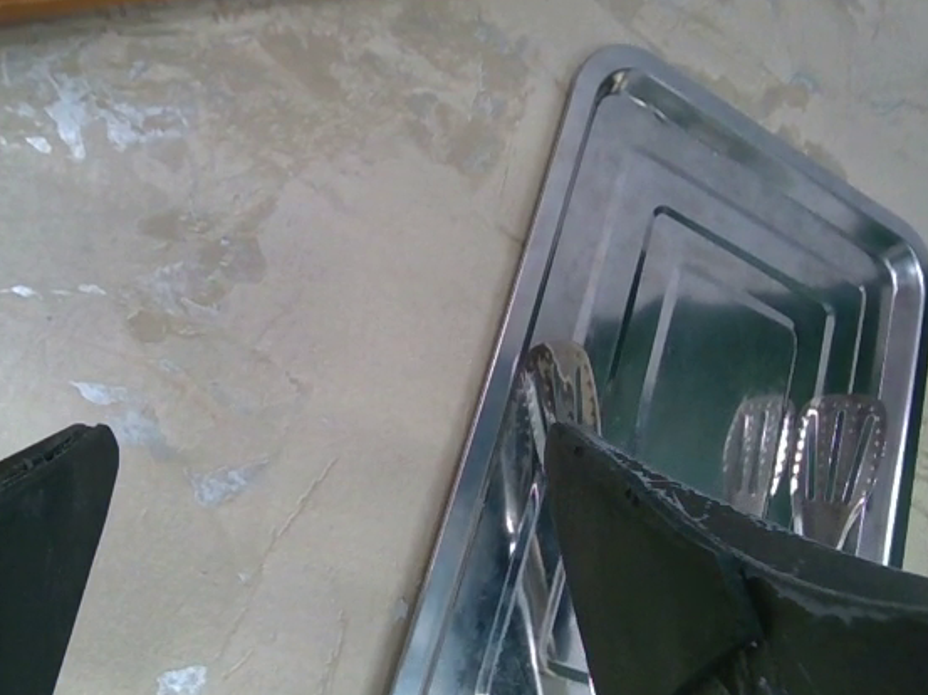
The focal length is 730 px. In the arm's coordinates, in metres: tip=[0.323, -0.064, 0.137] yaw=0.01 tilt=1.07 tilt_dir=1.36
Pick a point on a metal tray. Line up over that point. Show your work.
Metal tray: pixel (735, 284)
Going straight down, the gripper lands at: (212, 442)
Error right in the picture: about 0.259 m
Error up in the picture: about 0.082 m
Picture right, in the arm's axes = (cos(yaw), sin(yaw)) = (cos(0.01), sin(0.01)) = (1.000, 0.010)
Picture up, in the arm's axes = (-sin(yaw), cos(yaw)) = (-0.010, 1.000)
Move = error right * picture right + error up * picture up = 0.259 * (1.000, 0.010) + 0.082 * (-0.010, 1.000) = (0.258, 0.085) m
New position = tip + move = (0.323, -0.064) + (0.258, 0.085) = (0.581, 0.021) m
Distance to move = sqrt(0.258^2 + 0.085^2) = 0.272 m
Lined up already (within 0.02 m)? 0.272 >= 0.02, so no
